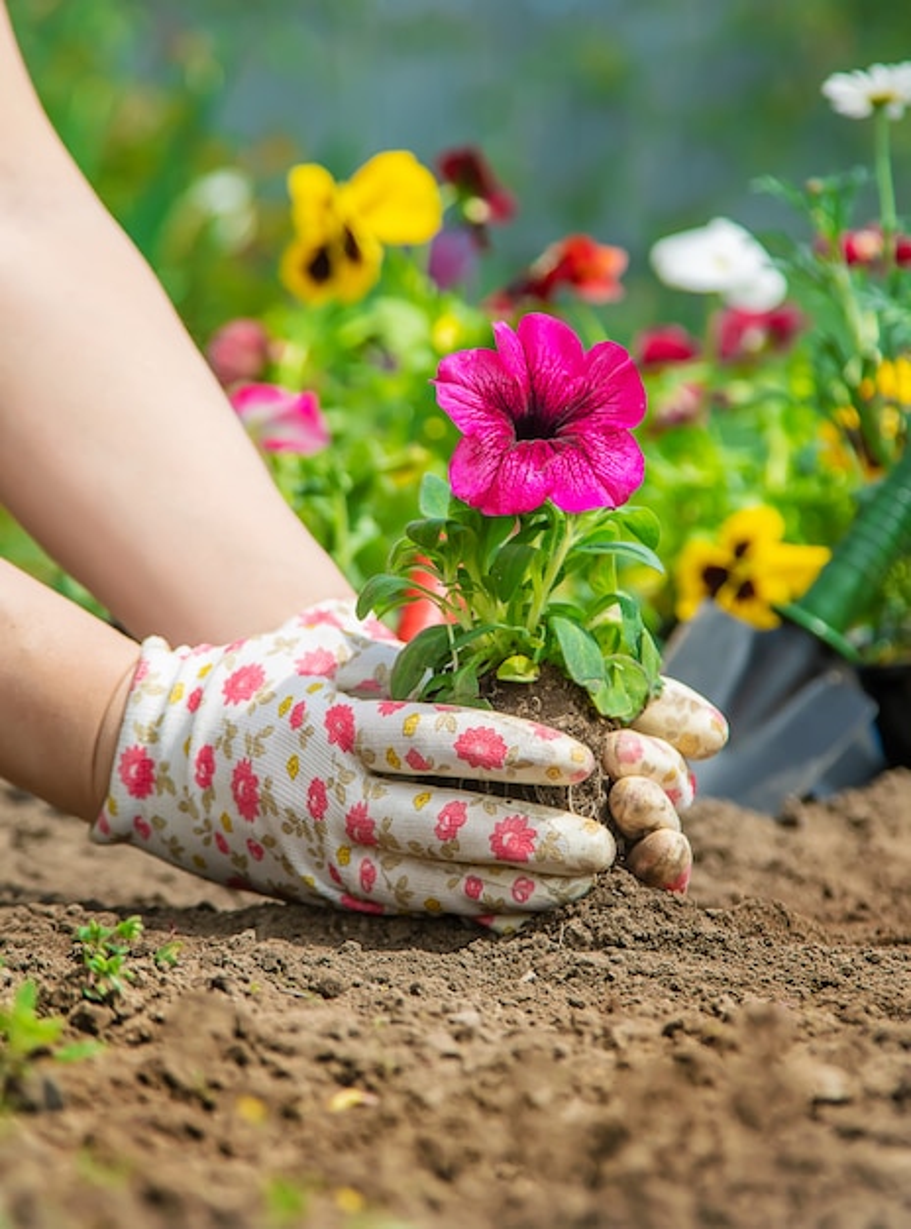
Can you measure the floral patterned glove at 340,780 to the petunia bloom at 542,421?
A) 14.8 cm
B) 9.7 cm
C) 22.7 cm
D) 34.9 cm
=> A) 14.8 cm
how far the small weed sprout at 107,957 from the surface at 32,690
A) 12.0 cm
B) 25.5 cm
C) 54.2 cm
=> A) 12.0 cm
Give me the depth of the petunia bloom at 542,421.
A) 82.2 cm
B) 178.4 cm
=> A) 82.2 cm
Let me know the depth of the floral patterned glove at 340,780.
A) 17.5 cm
B) 85.0 cm
C) 50.2 cm
D) 29.6 cm
=> B) 85.0 cm
